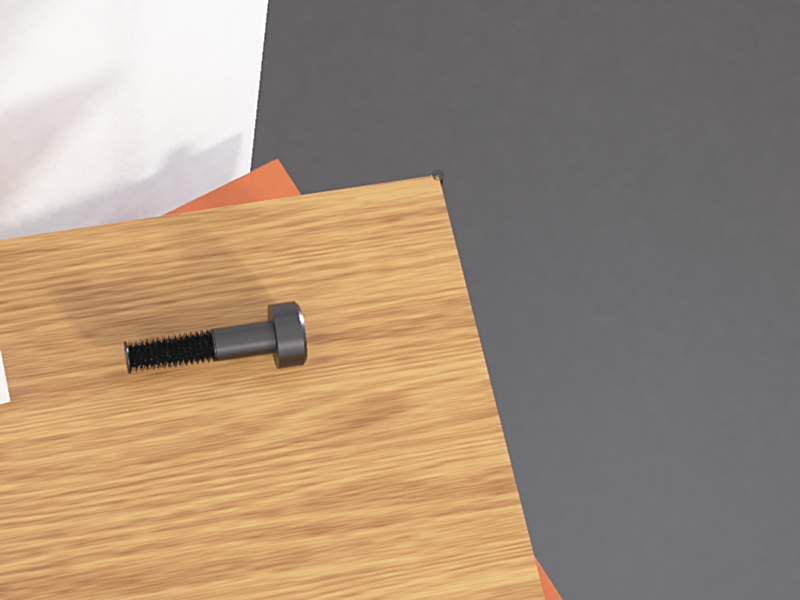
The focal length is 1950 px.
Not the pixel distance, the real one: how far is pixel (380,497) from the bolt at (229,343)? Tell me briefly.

Pixel (380,497) and the bolt at (229,343) are 5 inches apart.

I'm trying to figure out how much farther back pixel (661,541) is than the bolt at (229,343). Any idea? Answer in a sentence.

Relative to the bolt at (229,343), pixel (661,541) is further back by 53 inches.

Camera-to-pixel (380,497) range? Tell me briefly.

Judging by eye, pixel (380,497) is 44 inches from the camera.

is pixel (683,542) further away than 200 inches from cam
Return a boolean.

false

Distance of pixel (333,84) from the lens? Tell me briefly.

The z-distance from the camera to pixel (333,84) is 105 inches.

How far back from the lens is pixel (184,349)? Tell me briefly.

Judging by eye, pixel (184,349) is 44 inches from the camera.

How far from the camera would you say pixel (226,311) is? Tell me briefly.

Pixel (226,311) lies at roughly 45 inches from the camera.

